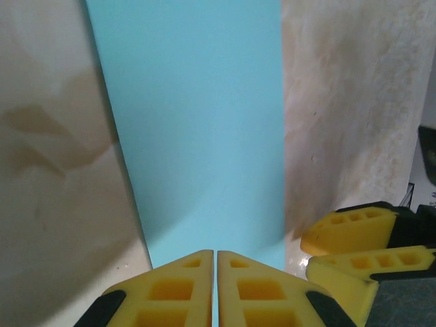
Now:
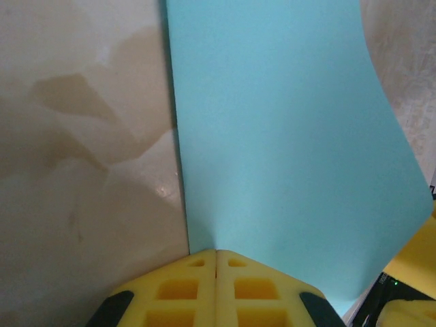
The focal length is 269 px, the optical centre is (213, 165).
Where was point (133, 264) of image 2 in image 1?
[92, 250]
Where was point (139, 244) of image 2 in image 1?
[97, 234]
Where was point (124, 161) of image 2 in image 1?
[78, 167]
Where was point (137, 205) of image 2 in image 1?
[92, 202]
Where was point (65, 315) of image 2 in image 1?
[35, 290]
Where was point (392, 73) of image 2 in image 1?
[341, 81]
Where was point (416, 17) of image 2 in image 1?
[359, 32]
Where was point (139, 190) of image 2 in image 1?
[93, 190]
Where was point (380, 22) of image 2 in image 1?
[318, 40]
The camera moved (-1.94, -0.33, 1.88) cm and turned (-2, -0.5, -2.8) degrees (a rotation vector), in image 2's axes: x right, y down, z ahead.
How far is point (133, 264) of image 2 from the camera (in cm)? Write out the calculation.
In image 1: (92, 250)
Lens distortion: small
With the camera's turn undone = (92, 250) rotated by (2, 0.5, 2.8) degrees = (92, 234)
Disparity in x = 92 − 133 = -41 px
Pixels from centre = 92 − 213 = -121 px
Depth = (focal length × move right − pixels from centre × move ahead) / disparity = (269 × (-1.94) − (-121) × 1.88) / (-41) = (-521.86 − (-227.48)) / (-41) = -294.38 / (-41) = 7.2 cm
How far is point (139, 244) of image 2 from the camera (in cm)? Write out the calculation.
In image 1: (97, 234)
Lens distortion: small
With the camera's turn undone = (97, 234) rotated by (2, 0.5, 2.8) degrees = (98, 218)
Disparity in x = 98 − 139 = -41 px
Pixels from centre = 98 − 213 = -115 px
Depth = (focal length × move right − pixels from centre × move ahead) / disparity = (269 × (-1.94) − (-115) × 1.88) / (-41) = (-521.86 − (-216.2)) / (-41) = -305.66 / (-41) = 7.5 cm
